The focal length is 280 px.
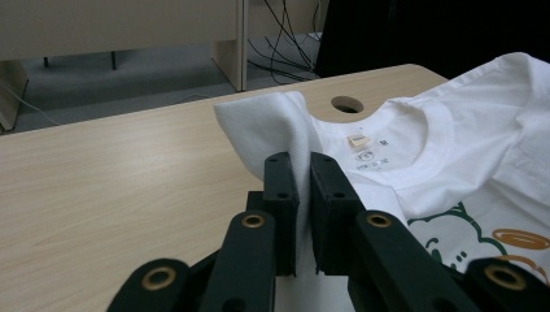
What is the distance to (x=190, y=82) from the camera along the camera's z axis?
164.4cm

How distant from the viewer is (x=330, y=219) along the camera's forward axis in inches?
3.12

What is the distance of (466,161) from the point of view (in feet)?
0.671

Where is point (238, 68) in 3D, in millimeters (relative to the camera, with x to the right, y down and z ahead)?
(-202, -478, 1532)

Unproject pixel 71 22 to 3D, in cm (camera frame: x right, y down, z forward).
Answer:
(-80.1, -52.6, 110.1)

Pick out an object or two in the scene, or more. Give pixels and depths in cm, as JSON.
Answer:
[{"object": "white cloth", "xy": [273, 126], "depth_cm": 13.1}]

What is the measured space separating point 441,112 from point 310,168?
17.4 cm

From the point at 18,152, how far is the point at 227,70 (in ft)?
4.852

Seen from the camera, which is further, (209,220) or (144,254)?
(209,220)

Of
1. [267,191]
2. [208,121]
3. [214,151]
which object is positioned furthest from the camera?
[208,121]

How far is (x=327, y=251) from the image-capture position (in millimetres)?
82

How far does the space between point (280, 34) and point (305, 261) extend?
1593 millimetres

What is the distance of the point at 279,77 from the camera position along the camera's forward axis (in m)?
1.737

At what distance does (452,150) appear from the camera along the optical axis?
211 mm

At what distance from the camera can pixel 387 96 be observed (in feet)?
1.607

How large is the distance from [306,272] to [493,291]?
61 mm

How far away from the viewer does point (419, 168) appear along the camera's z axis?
0.670 feet

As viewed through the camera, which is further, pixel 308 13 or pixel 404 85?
pixel 308 13
